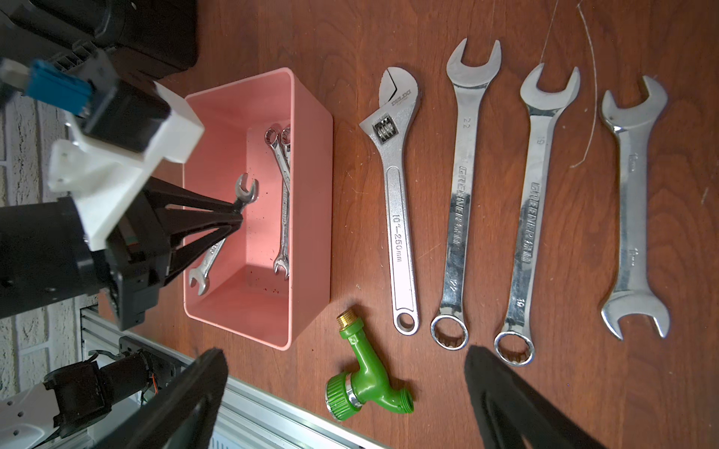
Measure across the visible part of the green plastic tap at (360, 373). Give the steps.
True size ≈ 6.6 cm
Opposite edges: (326, 396), (380, 361)
Apparent size = sqrt((380 - 326)^2 + (396 - 361)^2) = 64 px
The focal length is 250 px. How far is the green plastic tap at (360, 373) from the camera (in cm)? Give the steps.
Depth = focal length * true size / apparent size = 250 * 6.6 / 64 = 25.8 cm
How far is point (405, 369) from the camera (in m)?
0.259
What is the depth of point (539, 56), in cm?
19.8
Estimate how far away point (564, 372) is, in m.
0.200
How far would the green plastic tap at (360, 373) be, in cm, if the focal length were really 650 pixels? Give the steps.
Depth = focal length * true size / apparent size = 650 * 6.6 / 64 = 67.0 cm
